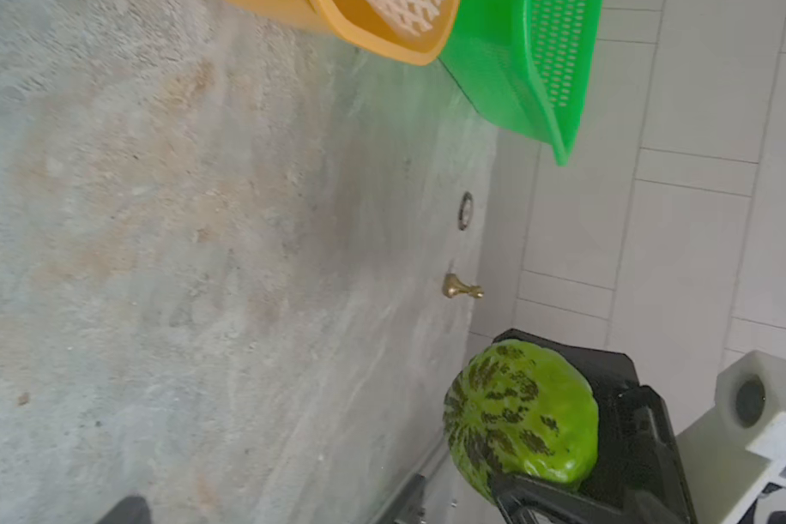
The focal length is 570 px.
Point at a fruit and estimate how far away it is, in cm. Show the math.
Location: (521, 408)
Endpoints: (444, 429), (596, 403)
Size in pixels = sqrt((596 - 444)**2 + (429 - 403)**2) = 154 px
Physical size ~ 7.2 cm
Distance from the camera = focal length * physical size / size in pixels = 570 * 7.2 / 154 = 26.6 cm
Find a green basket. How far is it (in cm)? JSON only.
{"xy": [515, 26], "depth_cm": 32.2}
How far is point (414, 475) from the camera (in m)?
0.595
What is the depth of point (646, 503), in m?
0.091
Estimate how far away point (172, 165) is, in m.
0.222
